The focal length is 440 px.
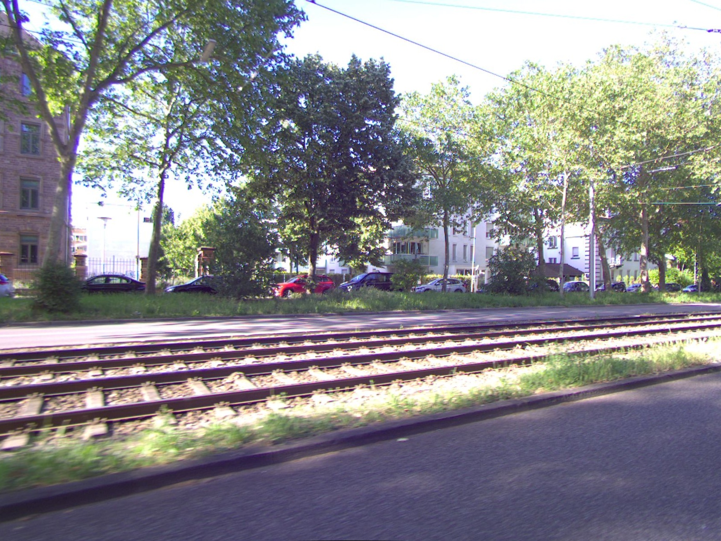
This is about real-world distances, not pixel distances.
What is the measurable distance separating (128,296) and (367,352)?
14118mm

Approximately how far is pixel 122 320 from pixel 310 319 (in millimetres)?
6051

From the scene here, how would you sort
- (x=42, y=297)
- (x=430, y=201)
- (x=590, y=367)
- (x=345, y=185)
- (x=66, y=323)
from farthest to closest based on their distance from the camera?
1. (x=430, y=201)
2. (x=345, y=185)
3. (x=42, y=297)
4. (x=66, y=323)
5. (x=590, y=367)

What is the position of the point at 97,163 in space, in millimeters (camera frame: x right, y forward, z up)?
(-11480, 19179, 4456)

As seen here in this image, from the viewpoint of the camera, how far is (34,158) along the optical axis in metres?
31.5

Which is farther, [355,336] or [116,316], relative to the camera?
[116,316]

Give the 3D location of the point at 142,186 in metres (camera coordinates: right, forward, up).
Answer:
(-12.32, 24.82, 4.54)

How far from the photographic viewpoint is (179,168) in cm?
2480

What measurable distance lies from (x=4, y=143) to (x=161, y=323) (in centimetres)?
2730

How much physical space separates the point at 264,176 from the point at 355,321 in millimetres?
15579

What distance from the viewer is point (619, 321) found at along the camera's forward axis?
50.6 feet

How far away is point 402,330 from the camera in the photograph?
40.7 ft

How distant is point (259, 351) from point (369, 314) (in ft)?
31.2

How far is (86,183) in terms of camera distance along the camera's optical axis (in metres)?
20.6

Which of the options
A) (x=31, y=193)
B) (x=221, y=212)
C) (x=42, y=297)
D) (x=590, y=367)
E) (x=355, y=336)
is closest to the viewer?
(x=590, y=367)

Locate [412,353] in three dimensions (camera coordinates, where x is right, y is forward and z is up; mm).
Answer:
(1011, 8721, -1570)

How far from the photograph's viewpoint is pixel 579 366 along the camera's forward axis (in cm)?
633

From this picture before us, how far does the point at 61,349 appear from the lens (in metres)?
8.17

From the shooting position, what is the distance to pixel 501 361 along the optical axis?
25.8ft

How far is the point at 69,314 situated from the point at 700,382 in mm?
16737

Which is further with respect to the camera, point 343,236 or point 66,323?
point 343,236

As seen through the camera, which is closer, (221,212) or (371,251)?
(371,251)

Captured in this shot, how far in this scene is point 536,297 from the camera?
93.3ft
